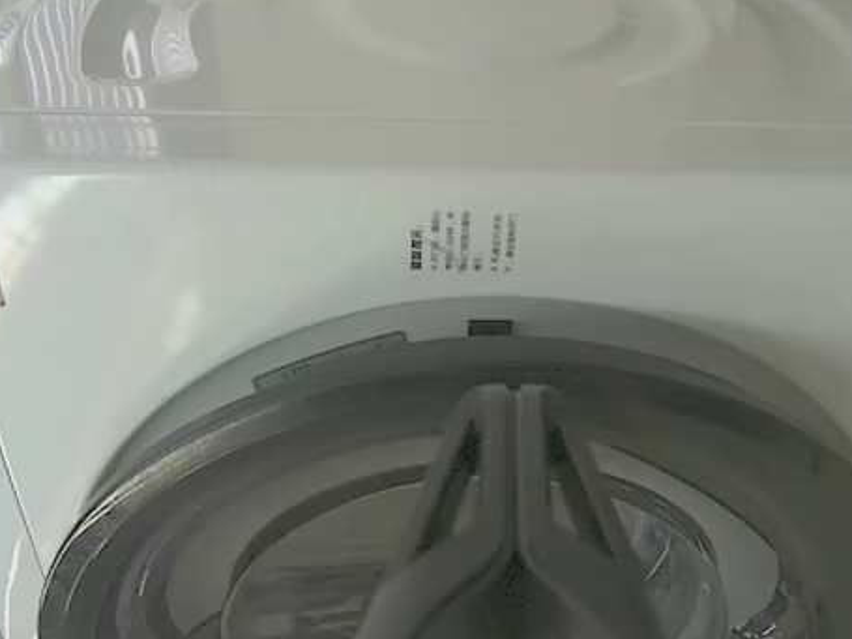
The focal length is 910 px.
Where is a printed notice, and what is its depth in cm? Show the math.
Location: (461, 240)
Endpoints: (409, 240), (517, 240)
Size in the image = 517 − 409 = 108 px
True size ≈ 4.6 cm
Distance from the camera = focal length × true size ÷ size in the image = 910 × 4.6 ÷ 108 = 38.8 cm
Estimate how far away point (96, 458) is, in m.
0.449
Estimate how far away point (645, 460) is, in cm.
41.2
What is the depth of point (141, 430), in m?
0.434
